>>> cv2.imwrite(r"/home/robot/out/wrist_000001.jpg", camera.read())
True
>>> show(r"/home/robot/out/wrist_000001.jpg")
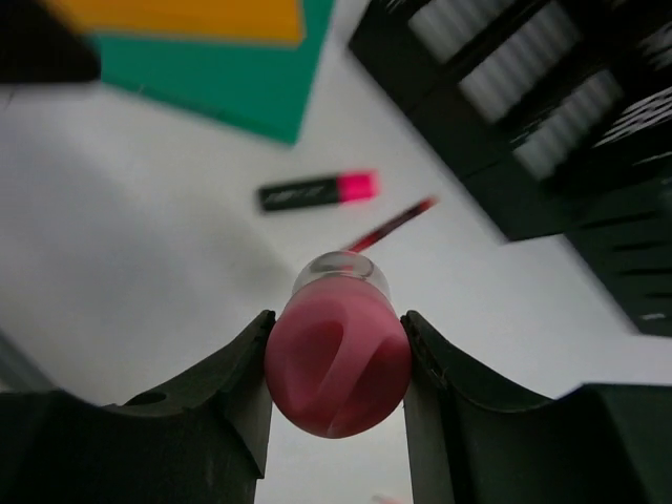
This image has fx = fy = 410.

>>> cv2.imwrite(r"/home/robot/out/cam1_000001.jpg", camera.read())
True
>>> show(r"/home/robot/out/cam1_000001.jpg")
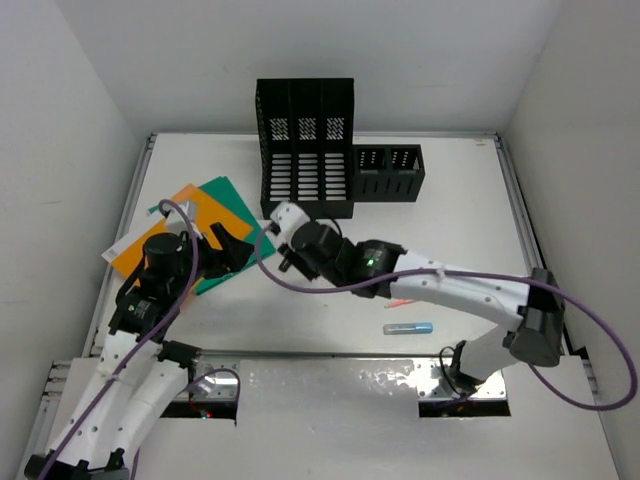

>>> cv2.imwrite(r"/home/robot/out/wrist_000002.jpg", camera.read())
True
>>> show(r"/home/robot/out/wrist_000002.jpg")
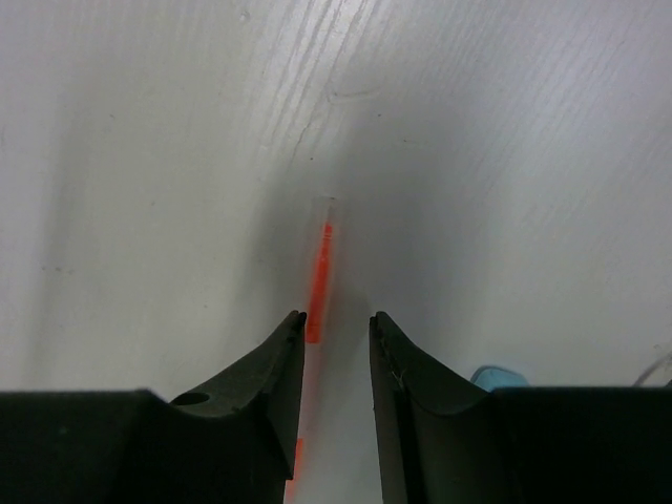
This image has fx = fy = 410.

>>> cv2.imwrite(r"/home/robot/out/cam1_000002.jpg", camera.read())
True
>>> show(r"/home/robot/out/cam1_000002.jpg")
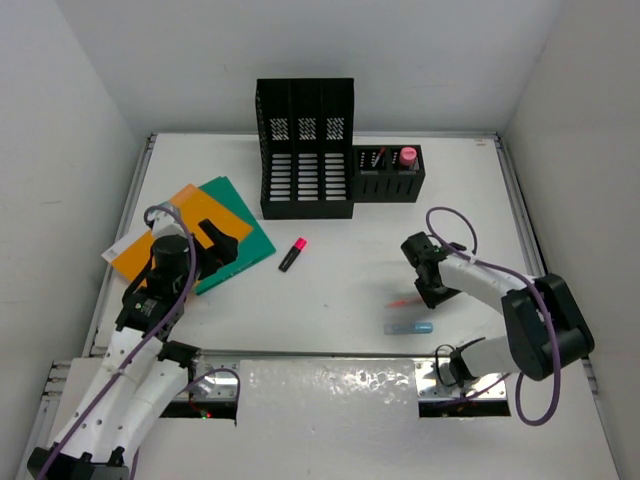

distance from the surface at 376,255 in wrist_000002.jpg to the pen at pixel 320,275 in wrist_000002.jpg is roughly 0.022 m
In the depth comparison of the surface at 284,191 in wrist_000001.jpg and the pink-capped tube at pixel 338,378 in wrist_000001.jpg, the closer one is the pink-capped tube at pixel 338,378 in wrist_000001.jpg.
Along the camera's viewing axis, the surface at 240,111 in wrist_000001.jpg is 0.351 m out.
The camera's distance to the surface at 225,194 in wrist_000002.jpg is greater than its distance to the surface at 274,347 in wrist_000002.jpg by 0.035 m.
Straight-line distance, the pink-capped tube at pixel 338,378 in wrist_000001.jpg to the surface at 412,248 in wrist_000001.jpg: 0.301 m.
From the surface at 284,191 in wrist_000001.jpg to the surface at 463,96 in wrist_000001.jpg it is 0.162 m.
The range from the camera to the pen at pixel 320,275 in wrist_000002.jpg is 0.151 m.
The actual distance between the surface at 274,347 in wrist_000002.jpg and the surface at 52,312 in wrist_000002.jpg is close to 0.111 m.
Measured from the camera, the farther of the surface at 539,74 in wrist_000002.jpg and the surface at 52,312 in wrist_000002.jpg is the surface at 52,312 in wrist_000002.jpg.
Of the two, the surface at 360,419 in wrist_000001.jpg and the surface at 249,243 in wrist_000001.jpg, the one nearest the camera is the surface at 360,419 in wrist_000001.jpg.
